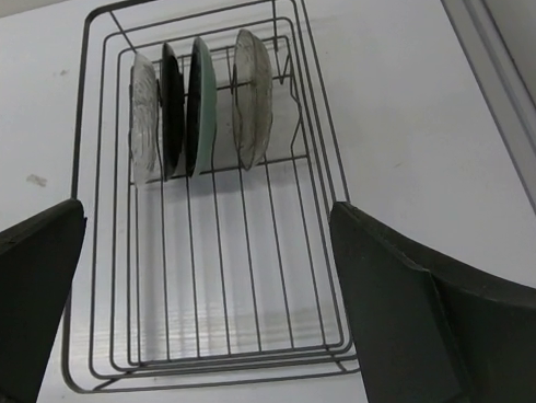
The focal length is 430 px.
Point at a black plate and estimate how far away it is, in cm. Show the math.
Position in the image: (172, 79)
Opposite edges: (172, 49), (172, 174)
Size in pixels = 174 - 49 = 125 px
Actual size ≈ 13.1 cm
Distance from the camera = focal length · actual size / size in pixels = 430 · 13.1 / 125 = 45.1 cm
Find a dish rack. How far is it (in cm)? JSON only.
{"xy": [210, 289], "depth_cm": 45.4}
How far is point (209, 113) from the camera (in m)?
0.406
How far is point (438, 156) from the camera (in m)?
0.465
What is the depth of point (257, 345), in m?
0.424
